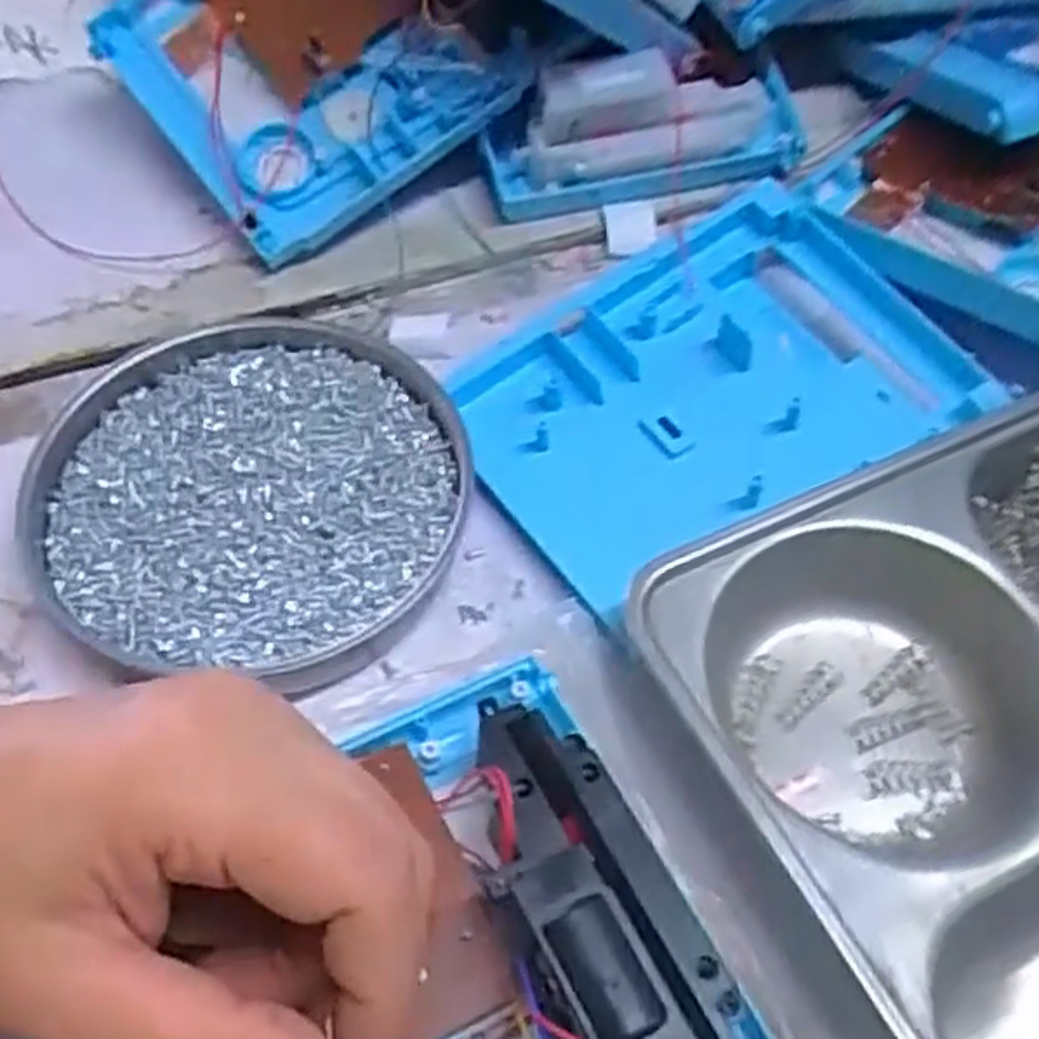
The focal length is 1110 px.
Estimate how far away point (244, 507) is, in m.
0.35
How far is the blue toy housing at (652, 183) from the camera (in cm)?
44.1
